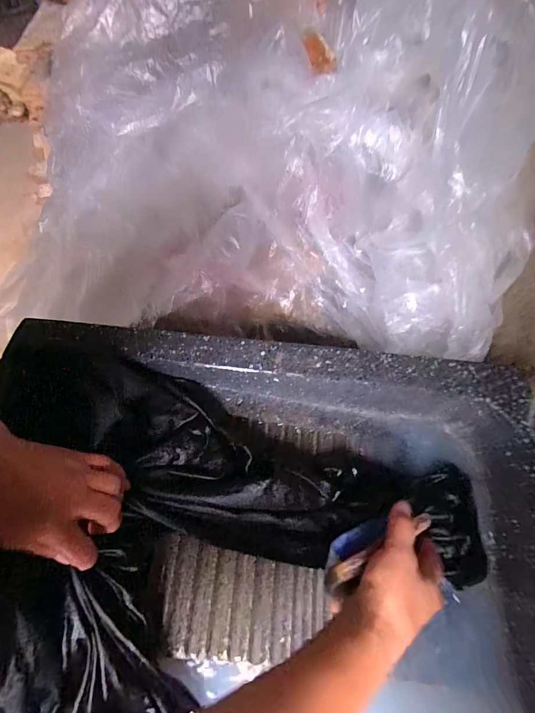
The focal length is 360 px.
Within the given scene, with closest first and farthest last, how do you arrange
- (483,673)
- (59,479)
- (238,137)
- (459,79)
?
(59,479)
(459,79)
(483,673)
(238,137)

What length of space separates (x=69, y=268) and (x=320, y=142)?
0.404 m

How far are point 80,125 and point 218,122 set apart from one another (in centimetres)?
18.3

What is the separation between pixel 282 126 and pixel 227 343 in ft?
0.882

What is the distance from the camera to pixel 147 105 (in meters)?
0.412

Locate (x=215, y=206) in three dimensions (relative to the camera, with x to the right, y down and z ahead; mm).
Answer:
(-81, -225, 510)

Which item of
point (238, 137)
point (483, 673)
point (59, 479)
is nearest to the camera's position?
point (59, 479)

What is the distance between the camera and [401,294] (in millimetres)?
480

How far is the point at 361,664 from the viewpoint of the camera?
0.818 feet

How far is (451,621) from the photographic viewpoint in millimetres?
396

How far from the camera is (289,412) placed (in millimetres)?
435

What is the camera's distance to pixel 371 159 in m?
0.457

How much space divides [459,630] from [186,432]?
335 mm

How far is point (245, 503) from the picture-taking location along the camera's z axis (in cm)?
34.7

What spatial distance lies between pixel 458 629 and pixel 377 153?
0.536 metres

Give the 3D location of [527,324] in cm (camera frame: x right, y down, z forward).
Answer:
(30.1, -4.1, 44.6)

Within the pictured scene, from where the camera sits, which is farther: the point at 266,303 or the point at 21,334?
the point at 266,303

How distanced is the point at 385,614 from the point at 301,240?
0.411m

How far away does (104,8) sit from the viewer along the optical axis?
1.313 feet

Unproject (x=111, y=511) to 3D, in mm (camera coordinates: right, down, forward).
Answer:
(-132, 127, 294)

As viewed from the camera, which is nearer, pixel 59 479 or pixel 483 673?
pixel 59 479

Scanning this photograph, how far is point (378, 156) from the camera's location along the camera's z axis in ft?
1.487

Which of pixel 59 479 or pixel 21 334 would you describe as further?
pixel 21 334
